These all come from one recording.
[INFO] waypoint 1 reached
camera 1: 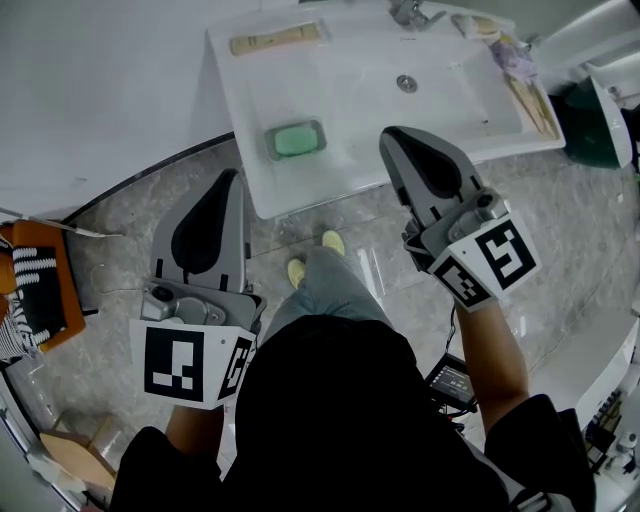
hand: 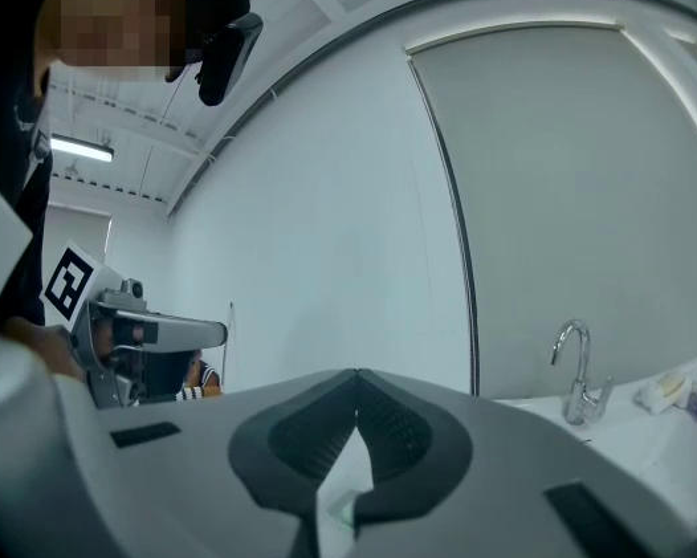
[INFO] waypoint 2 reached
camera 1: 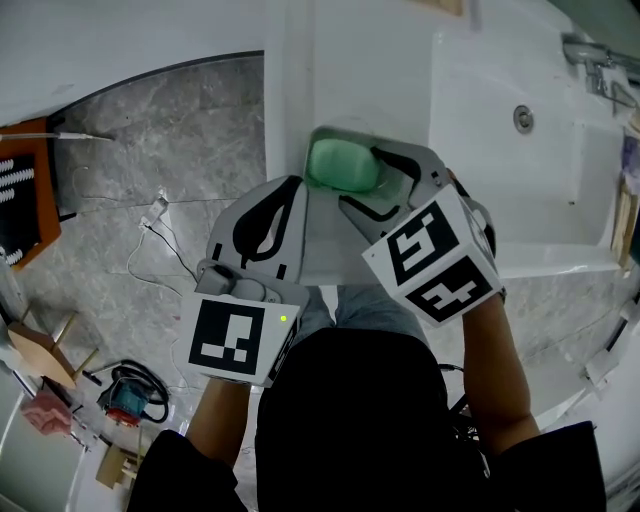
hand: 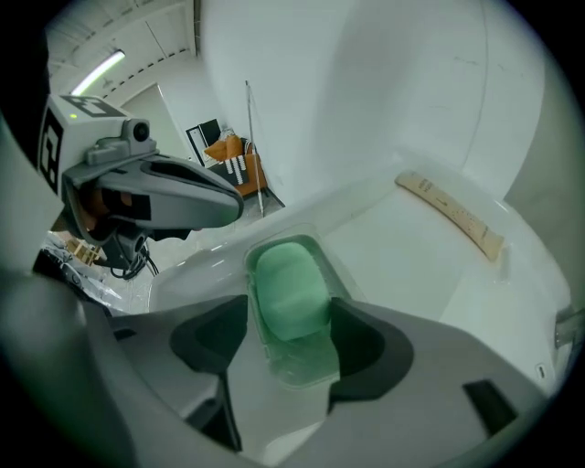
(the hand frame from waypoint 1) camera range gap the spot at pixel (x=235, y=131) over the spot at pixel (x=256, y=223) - 442 millimeters
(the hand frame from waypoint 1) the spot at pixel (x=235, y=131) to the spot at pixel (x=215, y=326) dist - 2176 millimeters
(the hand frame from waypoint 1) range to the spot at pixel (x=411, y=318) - 556 millimeters
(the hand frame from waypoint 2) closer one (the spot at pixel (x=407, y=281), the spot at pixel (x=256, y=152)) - the spot at pixel (x=407, y=281)
